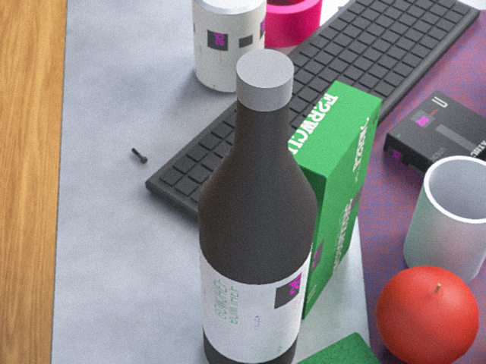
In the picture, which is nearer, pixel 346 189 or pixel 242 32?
pixel 346 189

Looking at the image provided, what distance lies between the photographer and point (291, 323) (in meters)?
0.555

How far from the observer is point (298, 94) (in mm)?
794

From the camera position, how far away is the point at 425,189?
24.23 inches

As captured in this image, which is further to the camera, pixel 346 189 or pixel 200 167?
pixel 200 167

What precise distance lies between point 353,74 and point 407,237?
214 mm

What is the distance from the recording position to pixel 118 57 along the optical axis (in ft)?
2.796

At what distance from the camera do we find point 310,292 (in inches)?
24.34

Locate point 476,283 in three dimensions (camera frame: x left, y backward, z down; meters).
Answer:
(-0.204, -0.672, 0.088)

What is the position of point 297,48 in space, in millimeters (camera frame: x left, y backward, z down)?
(-59, -843, -146)

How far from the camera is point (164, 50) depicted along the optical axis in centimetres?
86.1

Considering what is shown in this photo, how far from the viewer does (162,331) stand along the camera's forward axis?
25.13 inches

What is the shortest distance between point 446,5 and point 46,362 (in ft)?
2.909

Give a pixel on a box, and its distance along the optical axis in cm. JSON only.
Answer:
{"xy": [437, 134], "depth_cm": 74.9}

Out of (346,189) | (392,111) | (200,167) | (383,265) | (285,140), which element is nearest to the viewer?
(285,140)

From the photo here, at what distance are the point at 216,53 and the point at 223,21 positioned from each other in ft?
0.139

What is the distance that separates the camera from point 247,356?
1.871 ft

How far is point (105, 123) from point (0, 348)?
71.5 centimetres
